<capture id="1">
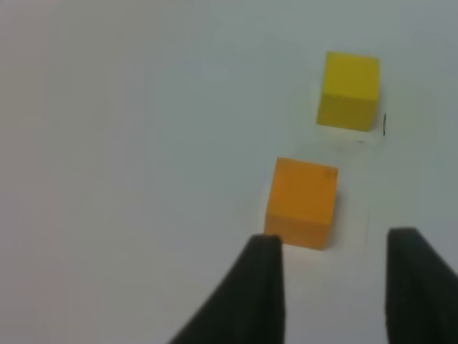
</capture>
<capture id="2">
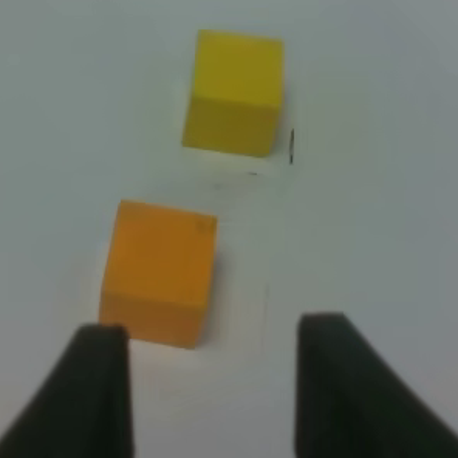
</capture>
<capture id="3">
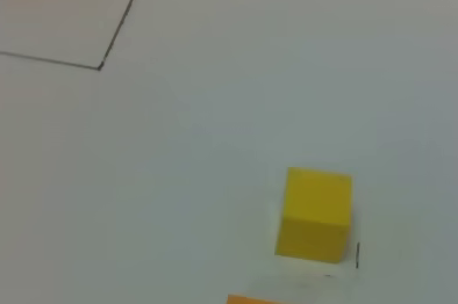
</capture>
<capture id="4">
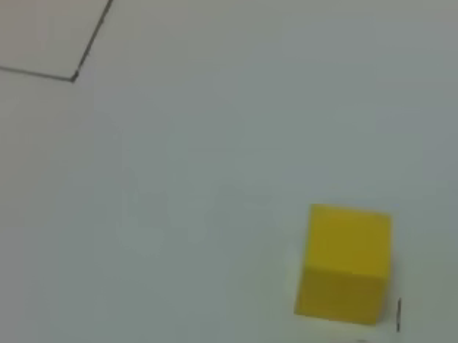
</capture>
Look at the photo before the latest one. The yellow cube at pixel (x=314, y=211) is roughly 4 cm across.
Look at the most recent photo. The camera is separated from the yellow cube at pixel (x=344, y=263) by 41 cm.
